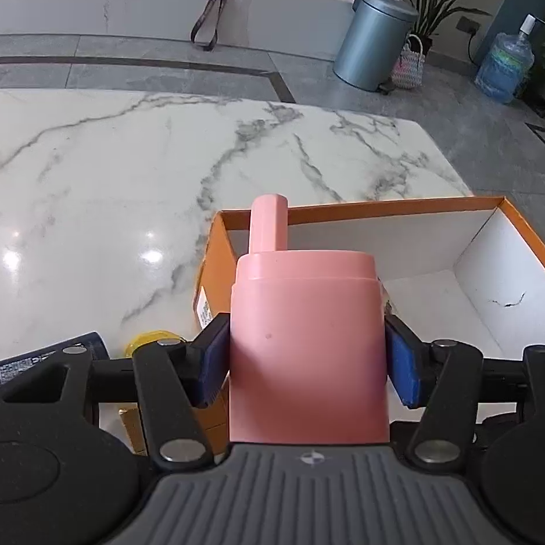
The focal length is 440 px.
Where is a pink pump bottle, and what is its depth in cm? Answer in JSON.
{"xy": [304, 345], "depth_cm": 11.6}
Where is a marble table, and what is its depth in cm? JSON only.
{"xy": [20, 182], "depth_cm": 36.4}
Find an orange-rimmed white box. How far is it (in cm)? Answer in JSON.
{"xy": [368, 205], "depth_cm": 32.3}
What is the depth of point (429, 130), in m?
1.733
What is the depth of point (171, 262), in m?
0.368
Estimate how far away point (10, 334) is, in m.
0.263
